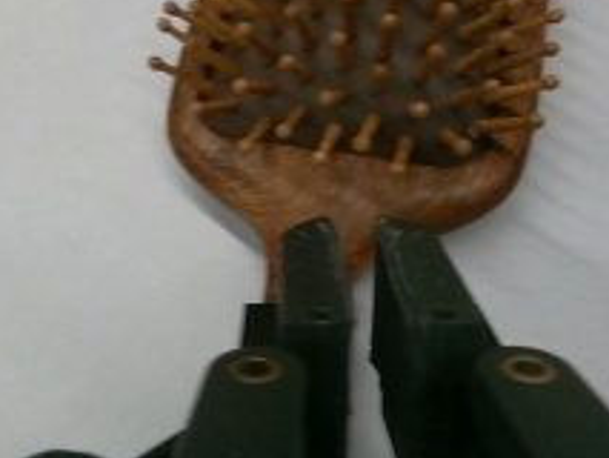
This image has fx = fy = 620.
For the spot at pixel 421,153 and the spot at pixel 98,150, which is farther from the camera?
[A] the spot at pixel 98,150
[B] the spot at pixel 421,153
[A]
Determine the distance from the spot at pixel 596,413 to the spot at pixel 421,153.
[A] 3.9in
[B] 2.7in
[B]
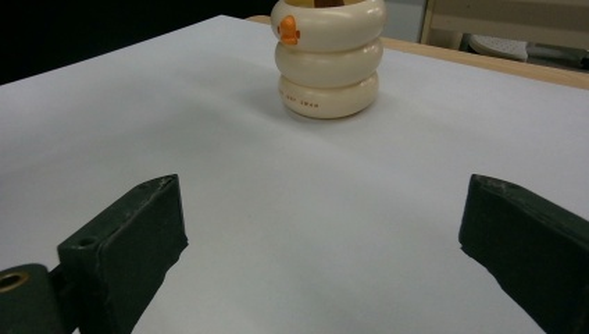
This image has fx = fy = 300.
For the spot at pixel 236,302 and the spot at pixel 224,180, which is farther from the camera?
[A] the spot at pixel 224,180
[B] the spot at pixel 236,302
[A]
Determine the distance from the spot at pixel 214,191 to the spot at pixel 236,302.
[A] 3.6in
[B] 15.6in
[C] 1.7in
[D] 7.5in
[A]
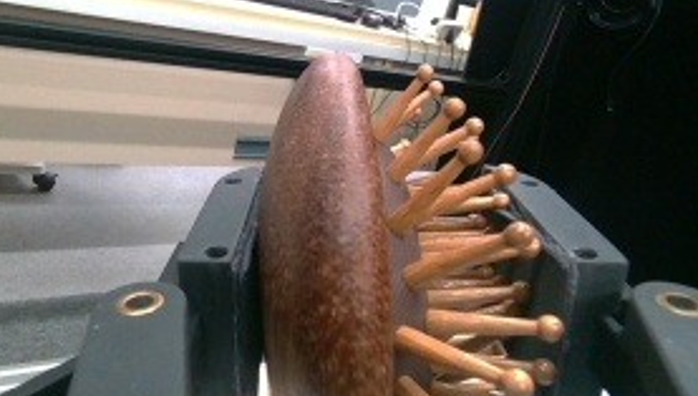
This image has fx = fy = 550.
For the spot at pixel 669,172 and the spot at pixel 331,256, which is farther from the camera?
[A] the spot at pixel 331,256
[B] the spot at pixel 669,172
[B]
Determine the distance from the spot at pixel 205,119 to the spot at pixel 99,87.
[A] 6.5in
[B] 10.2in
[B]
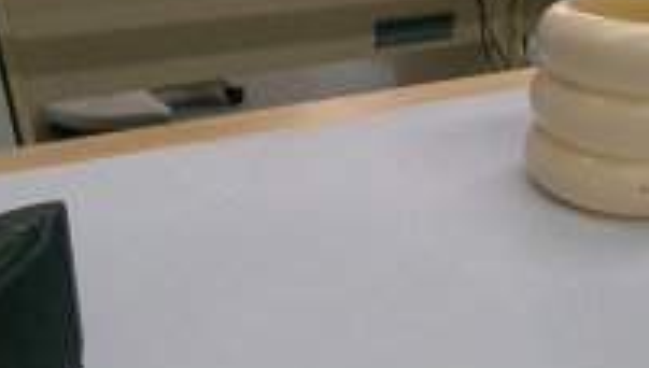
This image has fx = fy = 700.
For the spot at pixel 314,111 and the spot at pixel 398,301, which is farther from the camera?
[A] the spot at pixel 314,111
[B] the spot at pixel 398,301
[A]
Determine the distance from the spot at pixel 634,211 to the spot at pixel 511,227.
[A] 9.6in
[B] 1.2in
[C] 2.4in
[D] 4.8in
[C]
